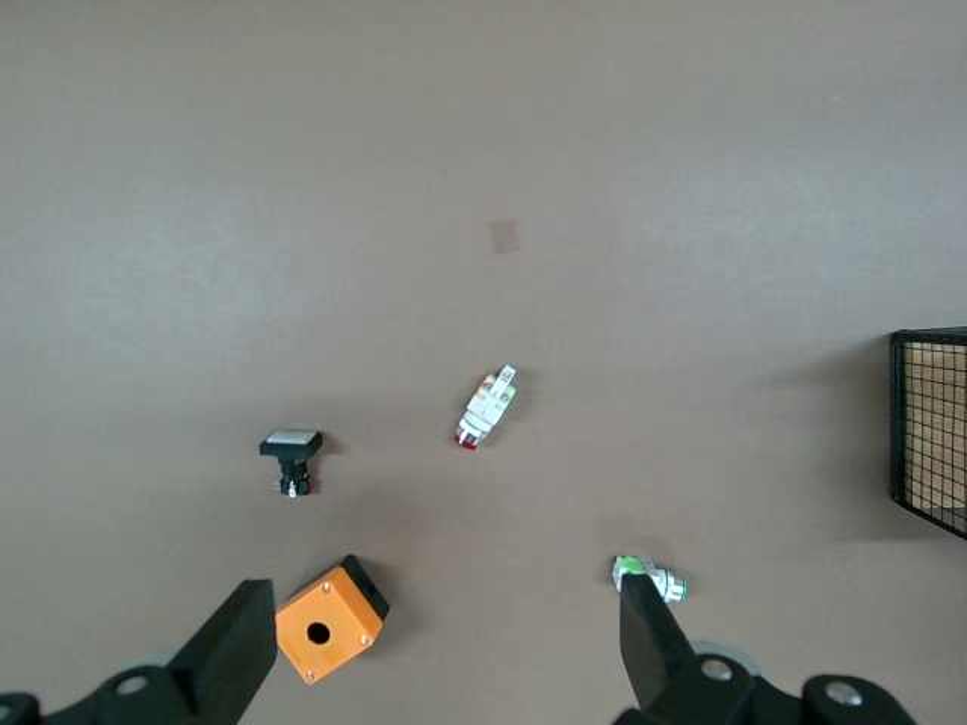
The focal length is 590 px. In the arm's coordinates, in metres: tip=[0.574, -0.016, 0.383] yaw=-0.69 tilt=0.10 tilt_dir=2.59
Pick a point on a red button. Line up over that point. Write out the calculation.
Red button: at (487, 408)
Spot straight below the gripper: (518, 391)
Error right in the picture ≈ -0.027 m
Error up in the picture ≈ -0.011 m
Picture right, in the arm's axes = (cos(yaw), sin(yaw)) = (cos(-0.69), sin(-0.69)) = (0.771, -0.637)
Picture up, in the arm's axes = (-sin(yaw), cos(yaw)) = (0.637, 0.771)
Move = error right × picture right + error up × picture up = -0.027 × (0.771, -0.637) + (-0.011) × (0.637, 0.771) = (-0.028, 0.009) m
New position = tip + move = (0.574, -0.016) + (-0.028, 0.009) = (0.546, -0.007) m
Distance to move = √((-0.028)² + 0.009²) = 0.029 m
Already lined up (within 0.02 m)? 0.029 ≥ 0.02, so no
